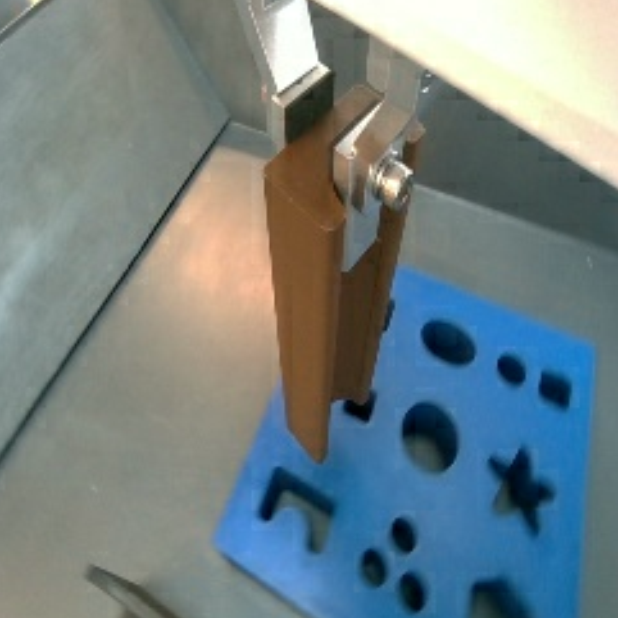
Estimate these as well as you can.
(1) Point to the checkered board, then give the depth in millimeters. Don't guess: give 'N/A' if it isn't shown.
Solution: N/A
(2) How far does the camera sit from pixel (34, 55)? (Unit: millimeters) Just the number.
Solution: 419
(3) Find a grey metal counter and give the pixel. Don't guess: give 'N/A' if it isn't shown.
Solution: (165, 311)
(4) Point to any board, then give the depth in millimeters. Don't guess: give 'N/A' if it isn't shown.
Solution: (485, 503), 279 millimetres
(5) Tell me the distance from the viewpoint to pixel (447, 614). (Unit: millimeters) Just the number.
Solution: 253
